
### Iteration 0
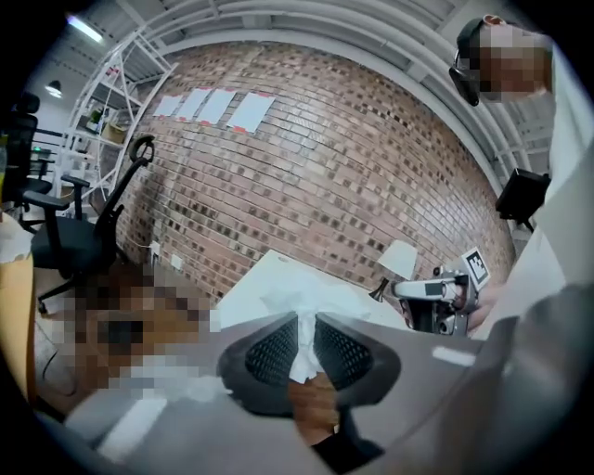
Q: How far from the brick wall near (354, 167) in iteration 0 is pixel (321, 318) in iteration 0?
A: 87.9cm
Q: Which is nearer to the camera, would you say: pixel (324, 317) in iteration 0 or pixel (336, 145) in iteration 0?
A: Pixel (324, 317) in iteration 0

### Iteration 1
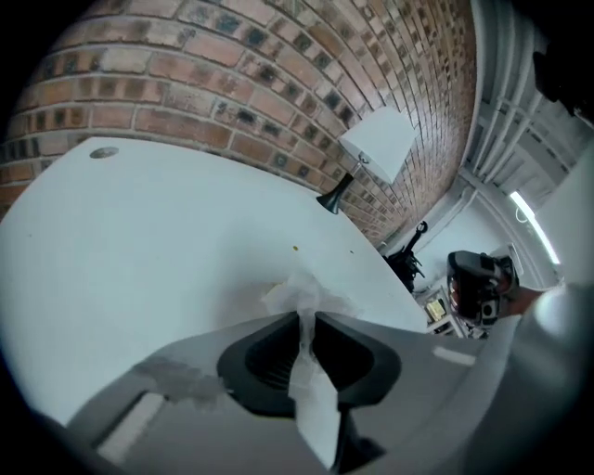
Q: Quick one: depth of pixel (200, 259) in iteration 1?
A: 11.7cm
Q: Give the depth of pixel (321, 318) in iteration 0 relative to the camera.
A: 9.4cm
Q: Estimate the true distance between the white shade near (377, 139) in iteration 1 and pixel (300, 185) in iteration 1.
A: 29.3cm
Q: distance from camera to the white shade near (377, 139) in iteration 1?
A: 28.7cm
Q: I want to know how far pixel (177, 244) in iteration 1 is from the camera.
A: 11.1cm
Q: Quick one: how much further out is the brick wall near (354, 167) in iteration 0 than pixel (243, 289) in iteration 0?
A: 39.9cm
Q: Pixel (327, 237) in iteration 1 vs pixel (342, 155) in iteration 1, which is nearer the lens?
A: Pixel (327, 237) in iteration 1
